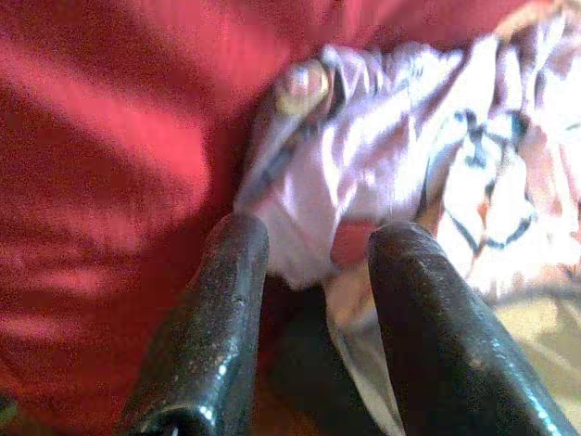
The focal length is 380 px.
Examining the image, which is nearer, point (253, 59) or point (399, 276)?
point (399, 276)

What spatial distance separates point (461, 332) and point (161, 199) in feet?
0.782

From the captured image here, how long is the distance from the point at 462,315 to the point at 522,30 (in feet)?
2.655

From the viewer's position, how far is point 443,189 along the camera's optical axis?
0.321 m

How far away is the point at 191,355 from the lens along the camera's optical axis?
0.056 metres

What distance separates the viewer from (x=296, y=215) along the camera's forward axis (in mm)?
310

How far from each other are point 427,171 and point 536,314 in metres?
0.155

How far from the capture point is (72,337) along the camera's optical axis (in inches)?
12.65

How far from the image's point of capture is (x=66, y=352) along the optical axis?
332 millimetres

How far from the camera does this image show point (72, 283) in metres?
0.273

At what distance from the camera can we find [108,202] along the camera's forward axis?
22.9 centimetres

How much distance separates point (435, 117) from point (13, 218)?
338mm

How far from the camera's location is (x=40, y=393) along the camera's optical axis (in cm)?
36.2

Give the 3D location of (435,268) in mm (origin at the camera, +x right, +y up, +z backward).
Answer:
(29, -10, -75)

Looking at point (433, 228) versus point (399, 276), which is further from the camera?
point (433, 228)

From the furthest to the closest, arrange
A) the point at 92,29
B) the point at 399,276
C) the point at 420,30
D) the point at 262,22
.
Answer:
the point at 420,30 > the point at 262,22 > the point at 92,29 > the point at 399,276

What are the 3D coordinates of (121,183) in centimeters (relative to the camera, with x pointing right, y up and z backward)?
(-10.0, 2.1, -22.1)

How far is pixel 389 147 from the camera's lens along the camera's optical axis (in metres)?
0.333

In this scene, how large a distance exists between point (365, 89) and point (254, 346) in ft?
1.095

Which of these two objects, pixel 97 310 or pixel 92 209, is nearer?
pixel 92 209

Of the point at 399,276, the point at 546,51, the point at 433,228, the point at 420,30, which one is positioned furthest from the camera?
the point at 546,51

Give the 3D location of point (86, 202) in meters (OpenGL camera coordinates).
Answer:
(-0.119, 0.009, -0.217)

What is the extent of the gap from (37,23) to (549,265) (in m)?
0.382
